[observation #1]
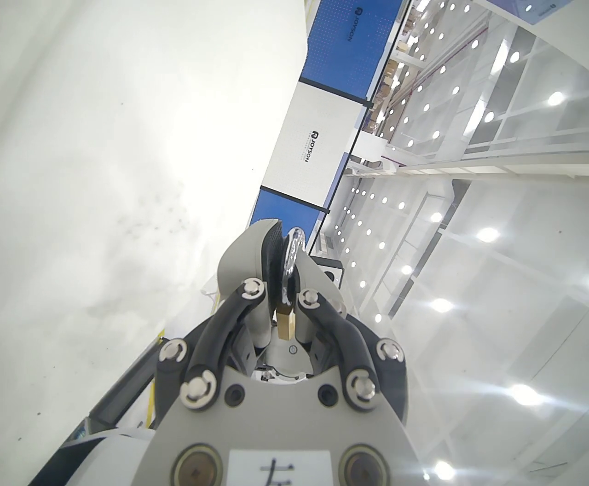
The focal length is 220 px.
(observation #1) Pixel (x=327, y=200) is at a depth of 304.1 centimetres.
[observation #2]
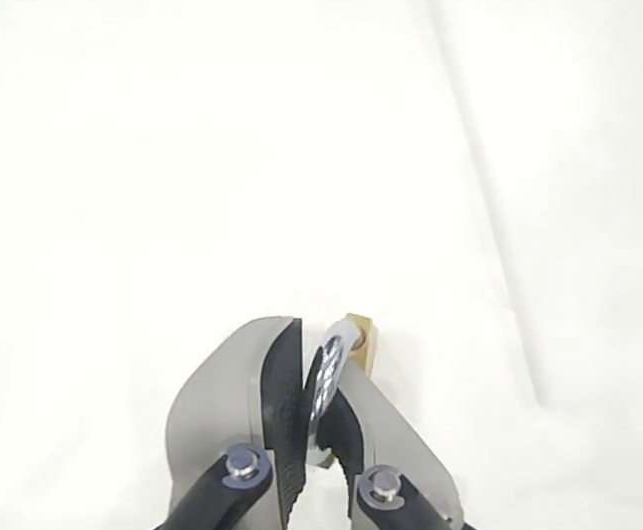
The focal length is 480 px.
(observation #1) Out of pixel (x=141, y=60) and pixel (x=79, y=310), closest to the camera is pixel (x=141, y=60).
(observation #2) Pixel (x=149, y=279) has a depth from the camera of 16.6 centimetres.
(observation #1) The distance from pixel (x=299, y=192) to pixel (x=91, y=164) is 302.6 centimetres.
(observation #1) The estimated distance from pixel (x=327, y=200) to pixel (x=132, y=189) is 300.6 centimetres.
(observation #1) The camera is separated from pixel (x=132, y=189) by 16.9 centimetres.
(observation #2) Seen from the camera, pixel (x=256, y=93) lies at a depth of 17.8 centimetres.
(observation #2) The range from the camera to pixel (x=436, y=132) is 17.6 centimetres.
